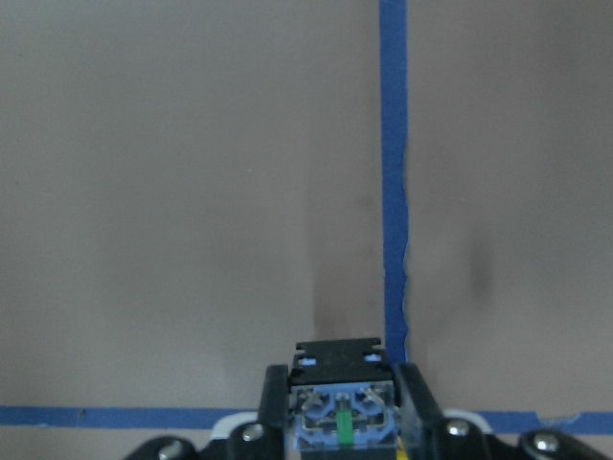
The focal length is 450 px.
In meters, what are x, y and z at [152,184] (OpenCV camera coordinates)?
(-0.061, -0.018, 0.174)

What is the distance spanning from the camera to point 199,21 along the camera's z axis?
163mm

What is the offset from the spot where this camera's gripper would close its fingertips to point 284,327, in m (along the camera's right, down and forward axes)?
(-0.021, -0.020, 0.017)

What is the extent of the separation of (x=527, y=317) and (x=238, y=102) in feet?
0.442

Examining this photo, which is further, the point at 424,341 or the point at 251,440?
the point at 424,341

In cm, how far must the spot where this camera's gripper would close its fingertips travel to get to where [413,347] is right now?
3.4

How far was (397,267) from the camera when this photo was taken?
0.169 meters

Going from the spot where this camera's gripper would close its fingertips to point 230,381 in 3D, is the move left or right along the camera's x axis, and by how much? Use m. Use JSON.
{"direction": "left", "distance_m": 0.044}

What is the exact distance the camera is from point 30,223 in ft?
0.600

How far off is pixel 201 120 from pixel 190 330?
84 mm

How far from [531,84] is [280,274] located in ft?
0.371

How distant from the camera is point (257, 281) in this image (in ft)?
0.576

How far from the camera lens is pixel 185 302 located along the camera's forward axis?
18.0 cm

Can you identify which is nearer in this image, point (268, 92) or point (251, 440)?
point (251, 440)

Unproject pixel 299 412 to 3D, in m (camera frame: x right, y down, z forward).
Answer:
(-0.003, 0.060, 0.148)

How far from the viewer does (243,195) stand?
0.171 metres

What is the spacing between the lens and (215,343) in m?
0.182

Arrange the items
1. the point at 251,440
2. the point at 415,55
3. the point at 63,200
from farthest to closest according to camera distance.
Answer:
1. the point at 63,200
2. the point at 415,55
3. the point at 251,440

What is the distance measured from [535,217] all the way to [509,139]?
0.030m

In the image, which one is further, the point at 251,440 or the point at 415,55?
the point at 415,55

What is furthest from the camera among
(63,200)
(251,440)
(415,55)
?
(63,200)

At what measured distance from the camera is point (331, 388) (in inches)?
5.73

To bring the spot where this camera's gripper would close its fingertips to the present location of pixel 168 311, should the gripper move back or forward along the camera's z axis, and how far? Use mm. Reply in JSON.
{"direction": "forward", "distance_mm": 21}

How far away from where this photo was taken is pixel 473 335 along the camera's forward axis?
0.555 feet

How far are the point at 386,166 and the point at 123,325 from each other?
0.125 metres

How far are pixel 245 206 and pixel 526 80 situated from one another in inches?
4.33

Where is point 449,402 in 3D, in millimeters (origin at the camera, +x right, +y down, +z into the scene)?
(56, 67, 174)
